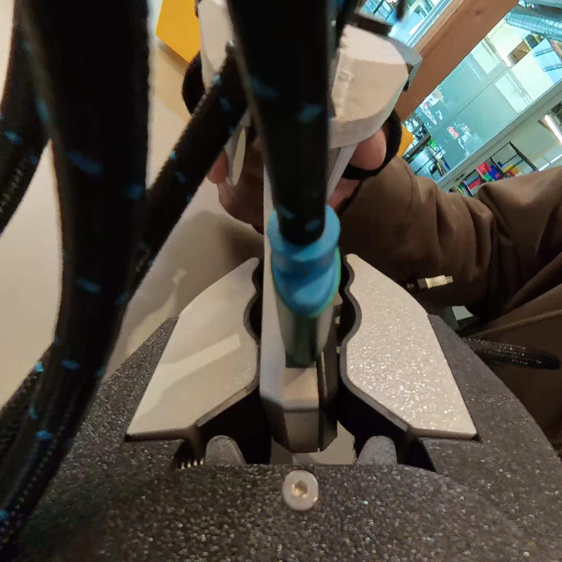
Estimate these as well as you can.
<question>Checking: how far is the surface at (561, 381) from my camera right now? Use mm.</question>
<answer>255mm.</answer>
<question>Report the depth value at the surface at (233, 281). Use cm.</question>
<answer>11.0cm.</answer>
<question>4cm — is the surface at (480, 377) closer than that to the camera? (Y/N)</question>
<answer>N.</answer>
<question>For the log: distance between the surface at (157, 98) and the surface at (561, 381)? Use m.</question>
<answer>0.433m.</answer>
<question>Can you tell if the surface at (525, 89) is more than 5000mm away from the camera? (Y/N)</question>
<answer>N.</answer>
